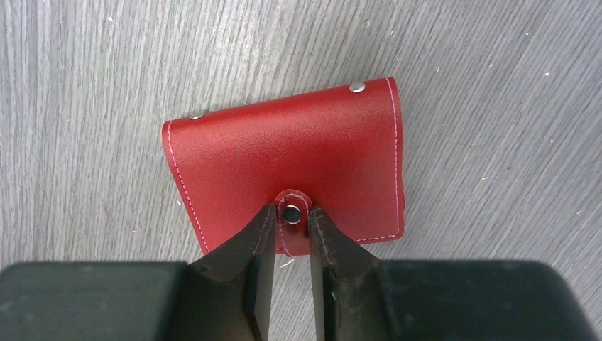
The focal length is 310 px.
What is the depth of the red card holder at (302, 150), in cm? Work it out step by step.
True span ≈ 10.1 cm
Edge pixels: (183, 199), (401, 156)
Span in the image = √((401 − 183)² + (199 − 156)²) = 222 px
Distance from the camera = focal length × true span ÷ span in the image = 310 × 10.1 ÷ 222 = 14.1 cm
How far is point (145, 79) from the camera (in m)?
0.14
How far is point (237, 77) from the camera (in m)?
0.14
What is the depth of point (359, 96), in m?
0.13
